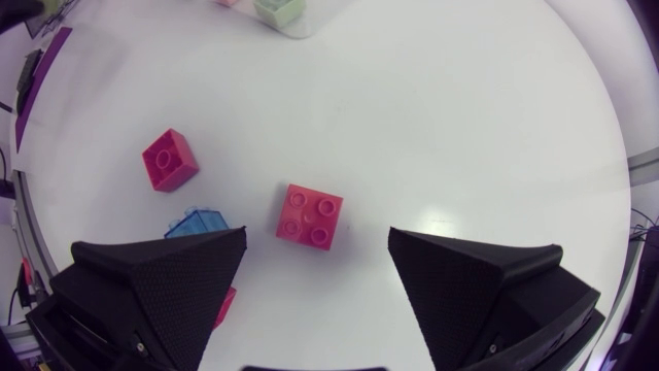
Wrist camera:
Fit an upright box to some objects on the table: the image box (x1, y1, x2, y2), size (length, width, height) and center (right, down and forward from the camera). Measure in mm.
1. red toy brick: [142, 129, 199, 192], [40, 40, 23], [-111, -15, 138] mm

